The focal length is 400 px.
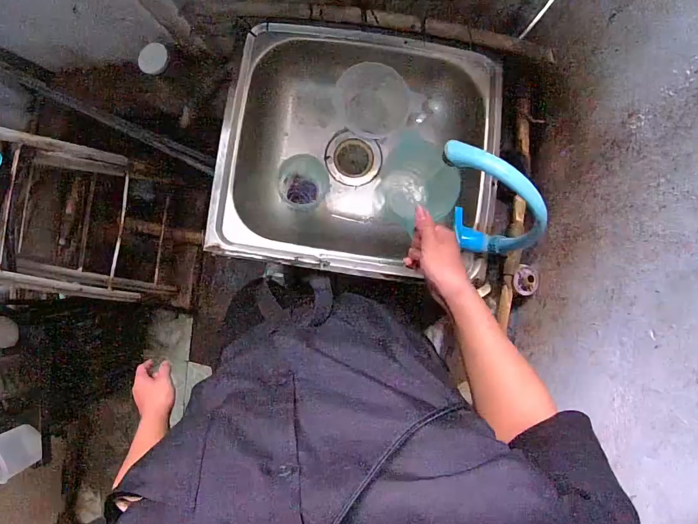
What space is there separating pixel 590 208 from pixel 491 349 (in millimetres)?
258

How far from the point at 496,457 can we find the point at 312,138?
2.121 ft

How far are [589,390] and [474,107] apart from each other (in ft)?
1.745

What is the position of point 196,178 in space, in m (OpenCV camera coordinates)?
(-0.486, -0.267, 1.198)

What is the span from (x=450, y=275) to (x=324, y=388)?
0.259m

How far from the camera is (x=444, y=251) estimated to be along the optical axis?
0.518 m

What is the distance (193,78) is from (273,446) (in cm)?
107.1

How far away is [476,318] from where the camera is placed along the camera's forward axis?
18.42 inches

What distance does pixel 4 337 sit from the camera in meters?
0.749

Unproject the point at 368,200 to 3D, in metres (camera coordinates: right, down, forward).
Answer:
(0.039, -0.119, 0.773)

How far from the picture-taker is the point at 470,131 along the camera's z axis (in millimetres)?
713

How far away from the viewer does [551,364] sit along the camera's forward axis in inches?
21.63

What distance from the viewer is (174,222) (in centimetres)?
121.3

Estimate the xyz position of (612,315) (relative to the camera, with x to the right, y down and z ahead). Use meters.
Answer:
(0.332, 0.074, 0.417)

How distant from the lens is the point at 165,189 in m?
1.158

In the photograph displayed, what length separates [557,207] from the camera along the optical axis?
60.4 centimetres

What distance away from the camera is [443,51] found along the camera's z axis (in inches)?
26.11
